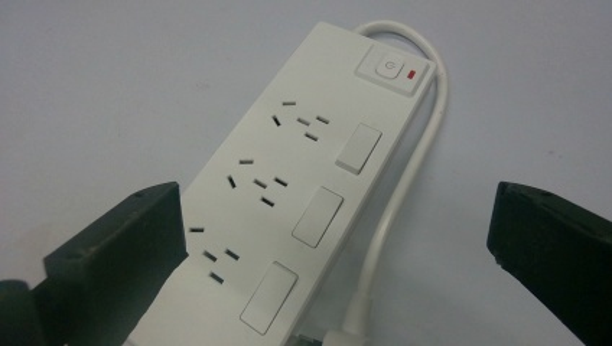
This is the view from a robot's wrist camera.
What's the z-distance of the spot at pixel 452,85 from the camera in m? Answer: 0.211
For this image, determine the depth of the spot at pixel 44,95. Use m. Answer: 0.237
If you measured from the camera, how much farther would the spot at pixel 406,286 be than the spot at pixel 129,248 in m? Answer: 0.096
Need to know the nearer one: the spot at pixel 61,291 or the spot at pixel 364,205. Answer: spot at pixel 61,291
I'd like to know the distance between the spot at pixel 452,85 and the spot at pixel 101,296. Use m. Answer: 0.221
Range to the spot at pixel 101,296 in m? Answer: 0.060
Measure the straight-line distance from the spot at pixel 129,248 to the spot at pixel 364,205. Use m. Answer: 0.118
